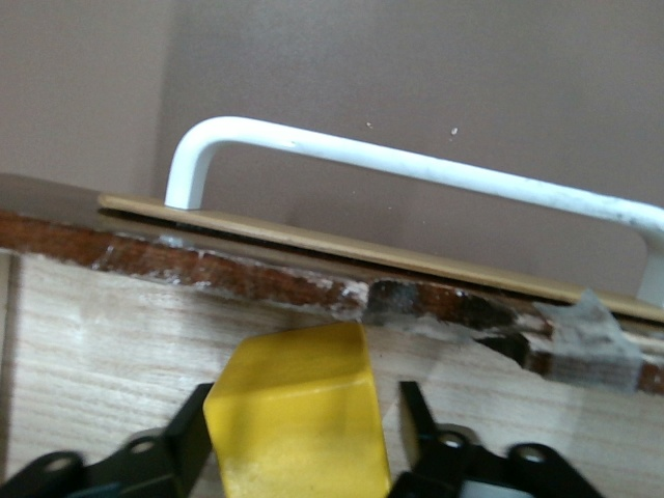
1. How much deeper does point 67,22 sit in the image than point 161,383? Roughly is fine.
3 inches
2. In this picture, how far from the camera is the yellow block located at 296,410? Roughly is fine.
4 inches
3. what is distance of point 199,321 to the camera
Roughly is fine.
6 inches
